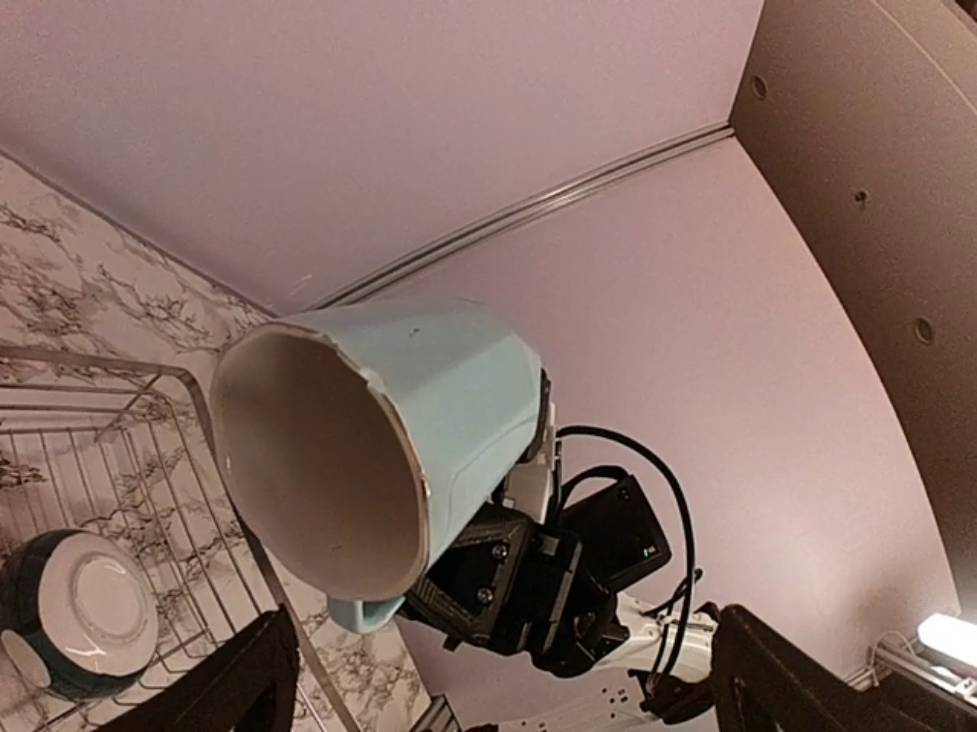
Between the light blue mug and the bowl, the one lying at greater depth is the bowl.
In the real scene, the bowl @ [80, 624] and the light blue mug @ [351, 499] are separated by 8.6 inches, point to point.
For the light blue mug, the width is 3.1 inches.
